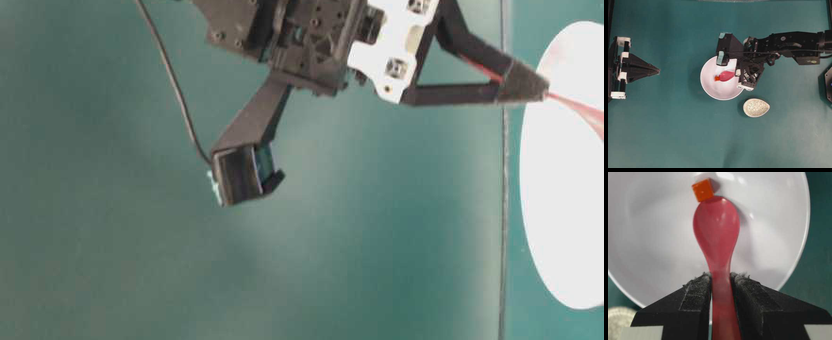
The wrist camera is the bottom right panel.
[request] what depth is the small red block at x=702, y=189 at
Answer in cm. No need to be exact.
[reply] 20 cm
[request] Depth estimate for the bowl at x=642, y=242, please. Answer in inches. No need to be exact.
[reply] 8 in
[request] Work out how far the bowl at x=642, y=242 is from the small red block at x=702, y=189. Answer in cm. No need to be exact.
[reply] 7 cm
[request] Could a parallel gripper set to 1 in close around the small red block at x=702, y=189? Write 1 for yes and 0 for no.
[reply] 1
